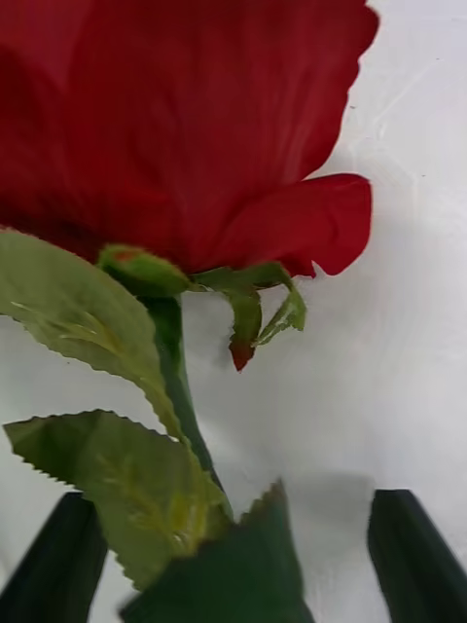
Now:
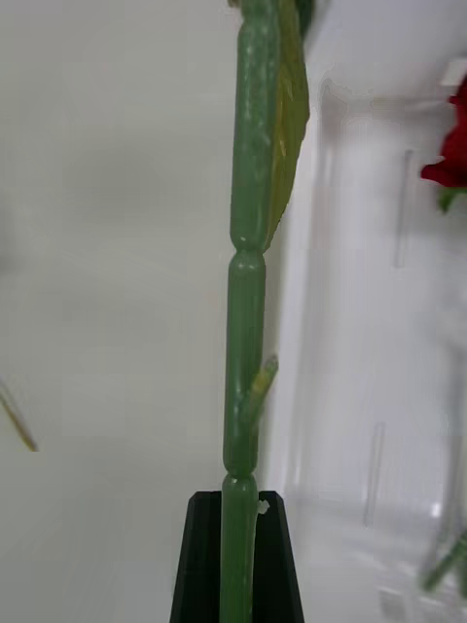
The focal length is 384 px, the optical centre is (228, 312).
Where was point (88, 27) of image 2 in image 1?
out of view
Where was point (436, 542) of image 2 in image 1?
out of view
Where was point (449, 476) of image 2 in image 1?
out of view
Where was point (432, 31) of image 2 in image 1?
out of view
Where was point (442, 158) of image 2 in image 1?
out of view
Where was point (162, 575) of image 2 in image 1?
out of view
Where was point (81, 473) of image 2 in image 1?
out of view
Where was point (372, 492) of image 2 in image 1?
out of view
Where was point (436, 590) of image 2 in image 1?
out of view
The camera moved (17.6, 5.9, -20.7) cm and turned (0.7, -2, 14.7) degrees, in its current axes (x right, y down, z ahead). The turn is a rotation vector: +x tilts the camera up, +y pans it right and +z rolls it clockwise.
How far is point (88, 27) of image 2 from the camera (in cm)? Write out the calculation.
In image 1: out of view, so can't triangulate
Depth: about 29.5 cm
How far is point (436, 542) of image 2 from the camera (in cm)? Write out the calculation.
In image 1: out of view, so can't triangulate
Depth: about 25.0 cm
